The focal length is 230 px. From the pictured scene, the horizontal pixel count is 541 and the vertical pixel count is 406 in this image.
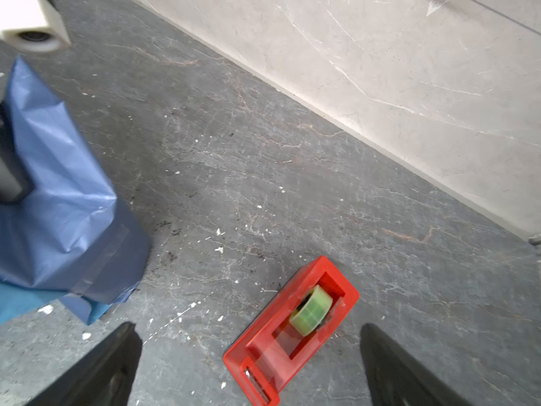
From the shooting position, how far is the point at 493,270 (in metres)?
0.437

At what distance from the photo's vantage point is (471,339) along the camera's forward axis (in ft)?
1.184

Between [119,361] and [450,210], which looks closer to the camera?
[119,361]

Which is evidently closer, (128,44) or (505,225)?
(128,44)

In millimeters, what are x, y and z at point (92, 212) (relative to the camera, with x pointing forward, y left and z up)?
(161, 135, -7)

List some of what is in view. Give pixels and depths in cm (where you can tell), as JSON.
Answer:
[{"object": "red tape dispenser", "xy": [290, 330], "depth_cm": 23.6}, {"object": "clear tape strip", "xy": [104, 259]}]

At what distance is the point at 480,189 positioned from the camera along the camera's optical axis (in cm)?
48.6

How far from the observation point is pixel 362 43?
0.419 meters

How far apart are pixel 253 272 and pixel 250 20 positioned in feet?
1.551

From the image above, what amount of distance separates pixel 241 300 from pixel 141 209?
17.8 centimetres

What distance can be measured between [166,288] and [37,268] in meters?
0.147

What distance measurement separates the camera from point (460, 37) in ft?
1.189

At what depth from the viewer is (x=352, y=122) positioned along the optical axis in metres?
0.514

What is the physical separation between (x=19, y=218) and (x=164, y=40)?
482 millimetres

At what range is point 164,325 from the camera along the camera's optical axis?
0.252 metres

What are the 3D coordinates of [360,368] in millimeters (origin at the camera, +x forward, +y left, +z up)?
(296, -112, -194)

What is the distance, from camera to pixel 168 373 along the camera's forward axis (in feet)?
0.771

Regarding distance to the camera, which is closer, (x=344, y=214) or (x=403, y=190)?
(x=344, y=214)
